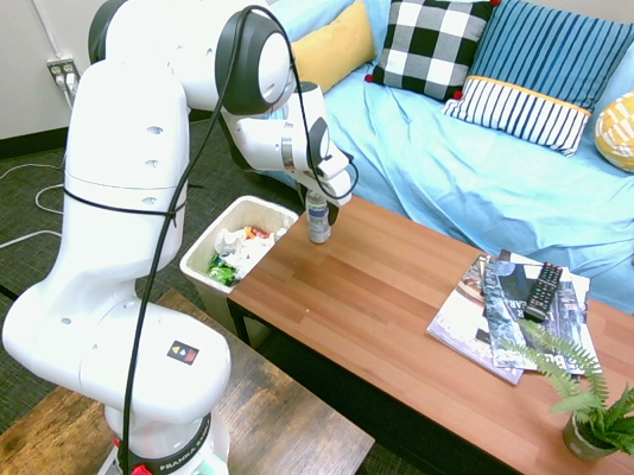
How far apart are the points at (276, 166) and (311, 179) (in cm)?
17.3
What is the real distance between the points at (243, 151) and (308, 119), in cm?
13.1
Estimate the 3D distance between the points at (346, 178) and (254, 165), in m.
0.204
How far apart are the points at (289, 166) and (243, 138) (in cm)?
10.3
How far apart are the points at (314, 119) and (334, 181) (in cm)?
15.0
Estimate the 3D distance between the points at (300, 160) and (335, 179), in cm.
13.2
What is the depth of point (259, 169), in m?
0.896
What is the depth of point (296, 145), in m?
0.847
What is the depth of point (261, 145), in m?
0.860
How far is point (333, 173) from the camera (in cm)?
95.9
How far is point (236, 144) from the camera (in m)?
0.837
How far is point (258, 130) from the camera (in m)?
0.866
